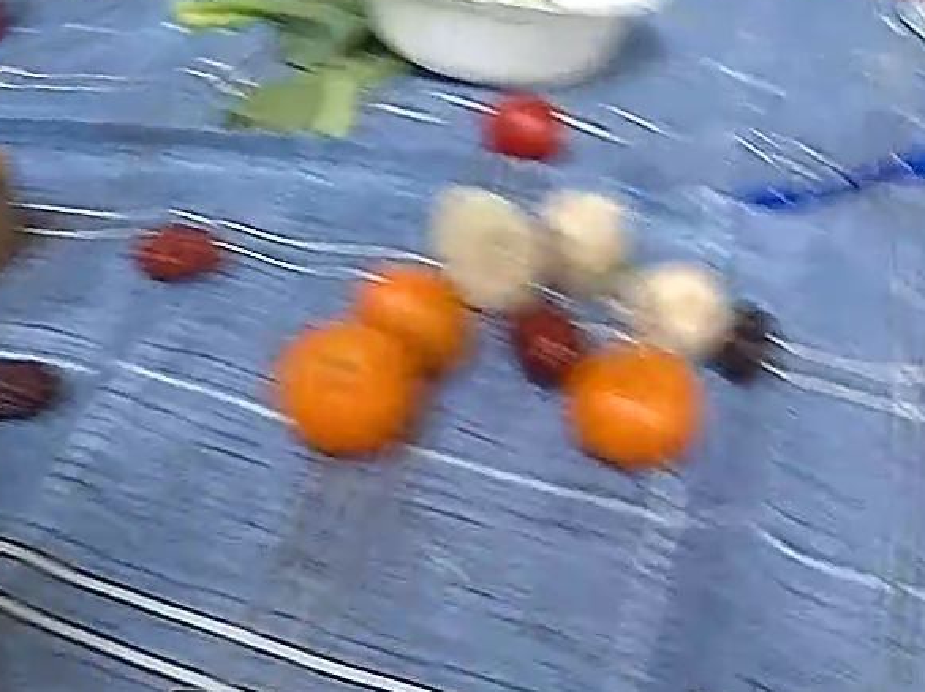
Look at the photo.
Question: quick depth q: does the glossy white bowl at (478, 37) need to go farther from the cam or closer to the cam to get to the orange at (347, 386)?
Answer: closer

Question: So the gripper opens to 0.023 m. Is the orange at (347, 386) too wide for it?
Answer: yes

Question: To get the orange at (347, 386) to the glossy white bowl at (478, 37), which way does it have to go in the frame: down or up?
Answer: up

